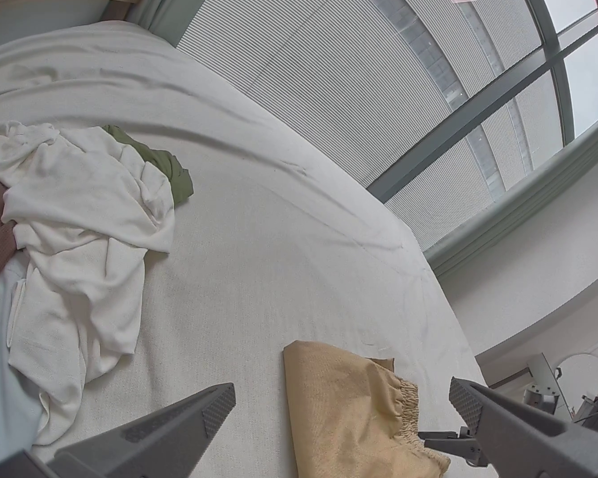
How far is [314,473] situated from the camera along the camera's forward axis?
14.5cm

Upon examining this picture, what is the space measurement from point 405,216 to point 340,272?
3.996 ft

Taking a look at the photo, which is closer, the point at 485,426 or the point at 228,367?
the point at 485,426

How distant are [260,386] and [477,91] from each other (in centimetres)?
172.4

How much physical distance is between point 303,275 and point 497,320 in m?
1.889

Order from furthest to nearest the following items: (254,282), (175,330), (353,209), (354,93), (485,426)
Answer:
(354,93) > (353,209) > (254,282) > (175,330) > (485,426)

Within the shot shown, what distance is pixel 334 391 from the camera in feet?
0.740

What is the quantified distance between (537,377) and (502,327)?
596mm

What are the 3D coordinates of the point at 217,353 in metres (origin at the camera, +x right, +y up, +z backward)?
(-0.089, -0.116, -0.221)

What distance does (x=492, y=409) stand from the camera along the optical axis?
0.146ft

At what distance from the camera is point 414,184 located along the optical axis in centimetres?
133.2

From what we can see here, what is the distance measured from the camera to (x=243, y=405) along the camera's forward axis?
19.6 cm

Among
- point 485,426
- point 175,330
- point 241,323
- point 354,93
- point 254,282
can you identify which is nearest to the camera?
point 485,426

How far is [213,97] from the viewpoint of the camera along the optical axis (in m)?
0.645

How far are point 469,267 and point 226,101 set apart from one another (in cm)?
207.0

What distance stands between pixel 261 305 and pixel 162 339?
0.437ft

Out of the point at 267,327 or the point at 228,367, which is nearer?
the point at 228,367

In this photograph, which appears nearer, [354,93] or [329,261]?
[329,261]

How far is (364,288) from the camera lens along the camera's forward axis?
1.668 feet

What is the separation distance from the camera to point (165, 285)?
0.232 meters

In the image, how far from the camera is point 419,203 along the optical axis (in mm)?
1419

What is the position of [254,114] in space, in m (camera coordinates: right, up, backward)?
(-0.169, 0.451, -0.796)

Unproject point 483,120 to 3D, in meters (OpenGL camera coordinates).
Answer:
(1.019, 0.730, -1.011)
